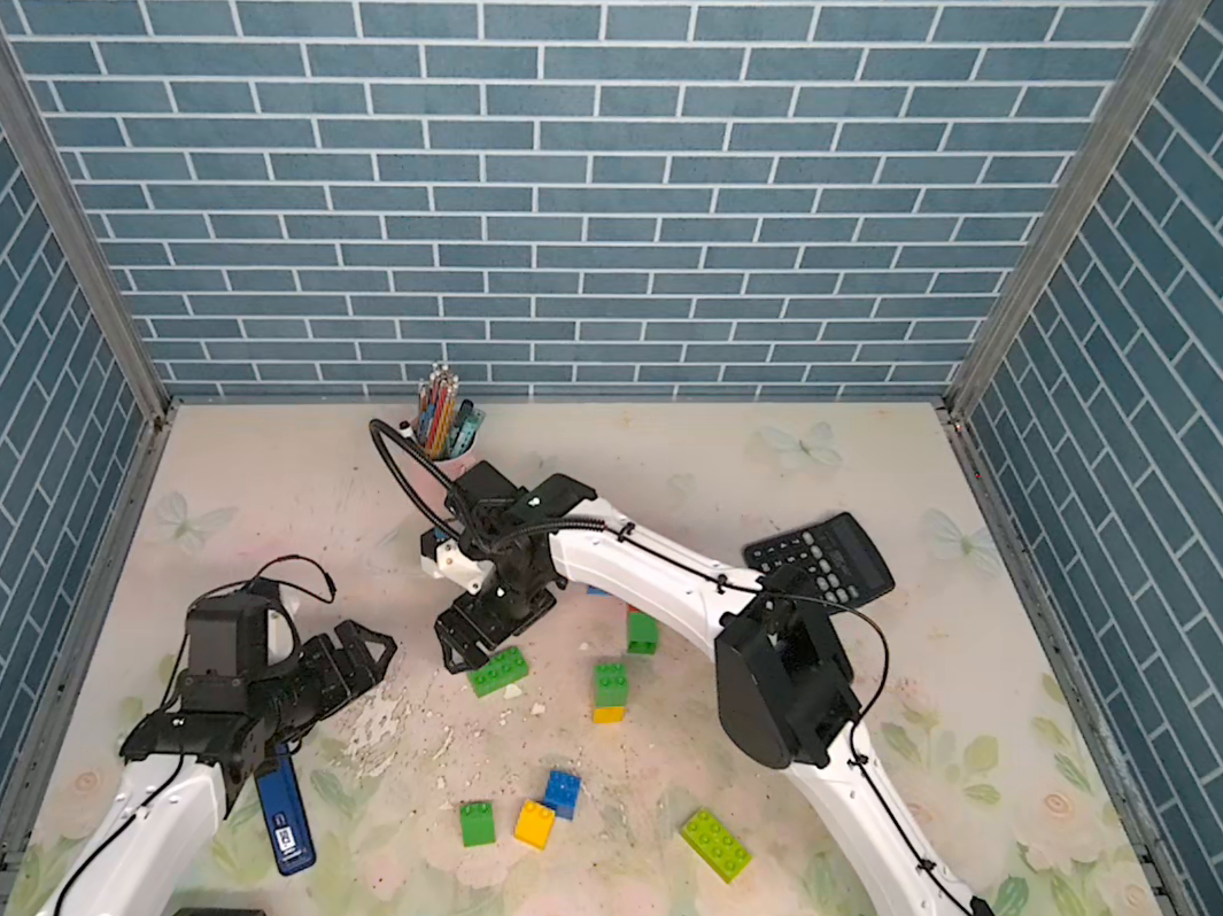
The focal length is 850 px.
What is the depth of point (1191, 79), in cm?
85.4
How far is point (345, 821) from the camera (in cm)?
86.0
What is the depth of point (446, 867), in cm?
83.0
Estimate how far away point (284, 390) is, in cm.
126.7
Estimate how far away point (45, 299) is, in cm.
100.2
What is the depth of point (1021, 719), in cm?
93.9
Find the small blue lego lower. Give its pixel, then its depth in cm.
(563, 790), 83.8 cm
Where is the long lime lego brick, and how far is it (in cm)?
(710, 836), 83.6 cm
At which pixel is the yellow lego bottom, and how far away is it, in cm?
(534, 824), 83.7 cm
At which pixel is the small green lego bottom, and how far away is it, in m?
(477, 816), 0.838 m
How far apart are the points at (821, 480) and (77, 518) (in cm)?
97.6
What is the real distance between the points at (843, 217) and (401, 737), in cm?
80.7
